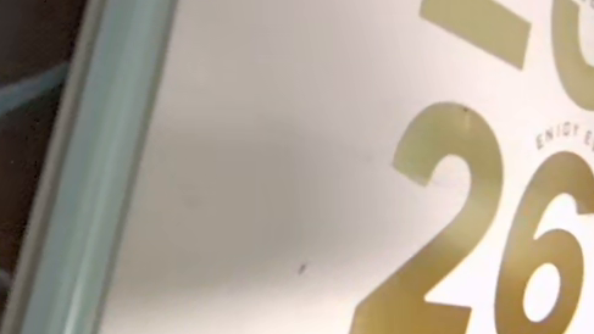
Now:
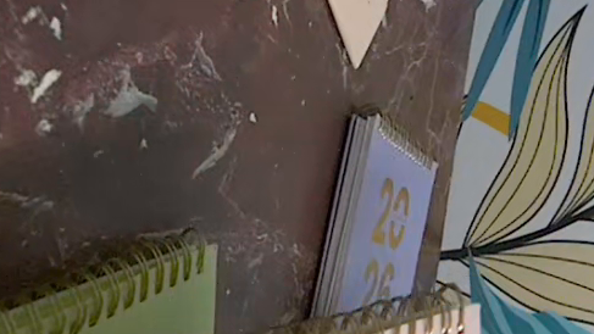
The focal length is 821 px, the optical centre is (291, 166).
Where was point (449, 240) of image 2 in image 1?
out of view
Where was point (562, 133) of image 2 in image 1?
out of view
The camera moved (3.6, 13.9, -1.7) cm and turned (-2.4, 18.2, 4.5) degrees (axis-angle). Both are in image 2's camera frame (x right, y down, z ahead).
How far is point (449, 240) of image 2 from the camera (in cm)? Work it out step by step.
Match in image 1: out of view, so can't triangulate
Depth by eye ≈ 76.0 cm
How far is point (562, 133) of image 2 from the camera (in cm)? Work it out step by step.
Match in image 1: out of view, so can't triangulate
Depth by eye ≈ 71.0 cm
